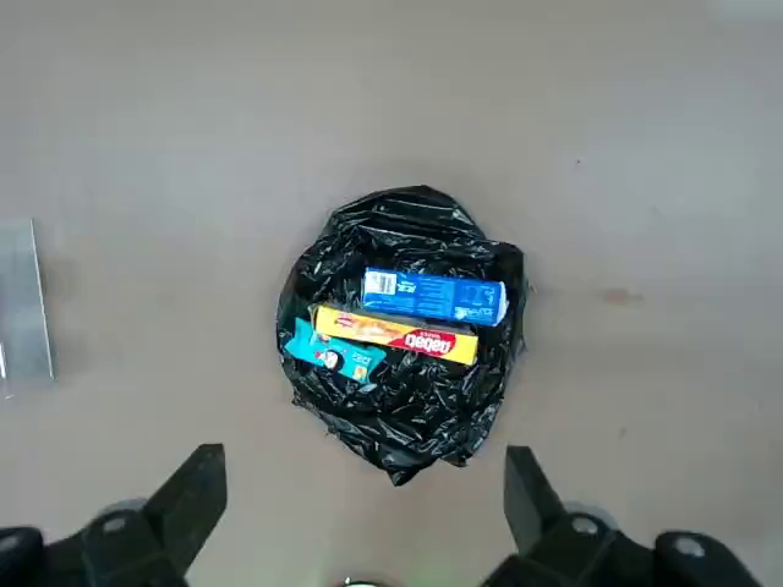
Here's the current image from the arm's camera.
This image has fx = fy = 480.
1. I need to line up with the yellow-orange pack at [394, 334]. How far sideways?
right: 0.2 cm
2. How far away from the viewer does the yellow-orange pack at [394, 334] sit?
58.0 cm
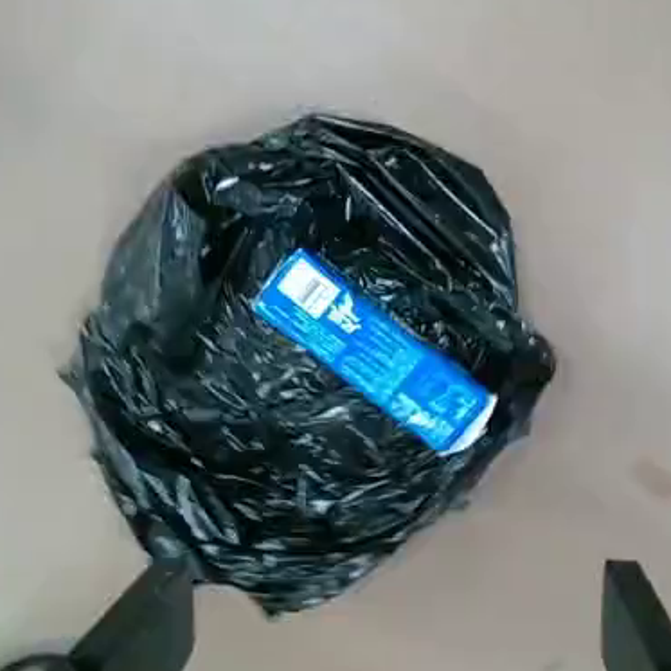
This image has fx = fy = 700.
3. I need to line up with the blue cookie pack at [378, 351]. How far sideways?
left: 3.9 cm
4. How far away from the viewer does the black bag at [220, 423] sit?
56.3 cm
